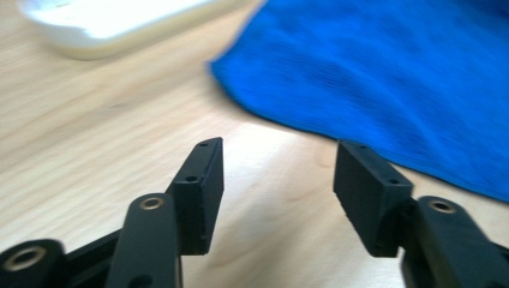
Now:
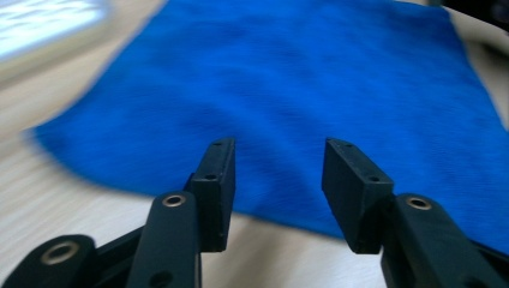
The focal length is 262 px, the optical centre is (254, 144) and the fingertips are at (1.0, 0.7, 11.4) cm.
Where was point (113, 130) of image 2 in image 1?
[258, 75]
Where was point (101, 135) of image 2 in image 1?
[250, 76]
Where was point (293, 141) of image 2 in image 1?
[409, 104]
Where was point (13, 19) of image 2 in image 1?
out of view
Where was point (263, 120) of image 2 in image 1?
[380, 84]
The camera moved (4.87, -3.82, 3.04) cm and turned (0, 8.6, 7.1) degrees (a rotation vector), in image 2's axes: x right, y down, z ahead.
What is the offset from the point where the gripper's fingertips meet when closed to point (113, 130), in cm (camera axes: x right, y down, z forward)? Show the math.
Match in image 1: (258, 75)
Lens distortion: small
Corrected for the turn = (258, 75) rotated by (0, -8.6, -7.1) degrees = (210, 77)
Parallax in x = 210 - 113 = 97 px
Pixels from centre = 210 - 254 = -44 px
Depth = (focal length · move right - pixels from centre · move ahead) / parallax = (262 · 4.87 - (-44) · 3.04) / 97 = (1275.94 - (-133.76)) / 97 = 1409.7 / 97 = 14.5 cm
Right of the camera = (x - centre x) · depth / focal length = (113 - 254) · 14.5 / 262 = -7.8 cm
Down from the camera = (y - centre y) · depth / focal length = (130 - 144) · 14.5 / 262 = -0.8 cm
From the fingertips = (right, down, depth) - fingertips = (-7.8, -0.8, 14.5) - (1.0, 0.7, 11.4) = (-8.8, -1.5, 3.1) cm
Is that point where the fingertips would close? no
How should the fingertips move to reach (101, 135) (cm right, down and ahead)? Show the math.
Match in image 1: (250, 76)
Lens distortion: small
Corrected for the turn = (250, 76) rotated by (0, -8.6, -7.1) degrees = (202, 78)
Parallax in x = 202 - 101 = 101 px
Pixels from centre = 202 - 254 = -52 px
Depth = (focal length · move right - pixels from centre · move ahead) / parallax = (262 · 4.87 - (-52) · 3.04) / 101 = (1275.94 - (-158.08)) / 101 = 1434.02 / 101 = 14.2 cm
Right of the camera = (x - centre x) · depth / focal length = (101 - 254) · 14.2 / 262 = -8.3 cm
Down from the camera = (y - centre y) · depth / focal length = (135 - 144) · 14.2 / 262 = -0.5 cm
From the fingertips = (right, down, depth) - fingertips = (-8.3, -0.5, 14.2) - (1.0, 0.7, 11.4) = (-9.3, -1.2, 2.8) cm
Is that point where the fingertips would close? no
